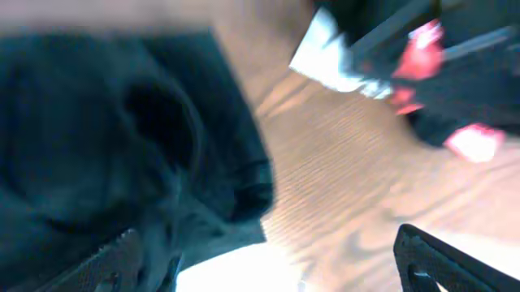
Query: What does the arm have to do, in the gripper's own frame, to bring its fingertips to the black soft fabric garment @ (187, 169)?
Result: left: 76 mm, then down: 67 mm, then forward: 161 mm
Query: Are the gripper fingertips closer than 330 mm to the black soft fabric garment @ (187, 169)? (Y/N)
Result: Y
